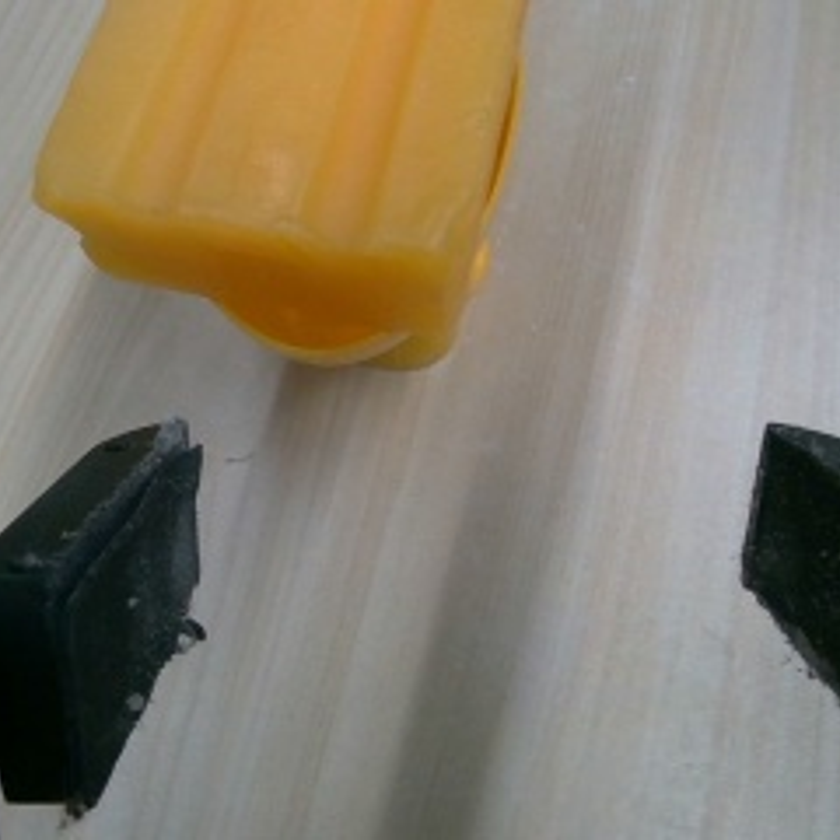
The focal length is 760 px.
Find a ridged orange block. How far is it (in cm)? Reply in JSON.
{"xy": [274, 155], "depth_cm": 11.6}
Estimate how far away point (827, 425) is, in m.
0.189
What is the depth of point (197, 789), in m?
0.168
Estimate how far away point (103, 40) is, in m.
0.126
